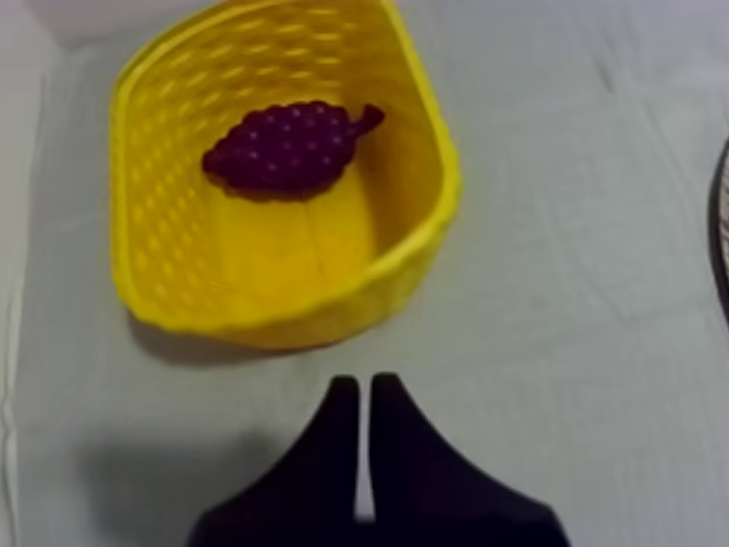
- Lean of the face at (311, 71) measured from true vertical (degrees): 9°
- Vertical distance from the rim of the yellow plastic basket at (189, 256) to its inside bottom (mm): 117 millimeters
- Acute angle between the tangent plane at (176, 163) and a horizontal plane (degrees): 77°
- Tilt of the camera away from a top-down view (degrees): 24°
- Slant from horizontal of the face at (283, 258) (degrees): 0°
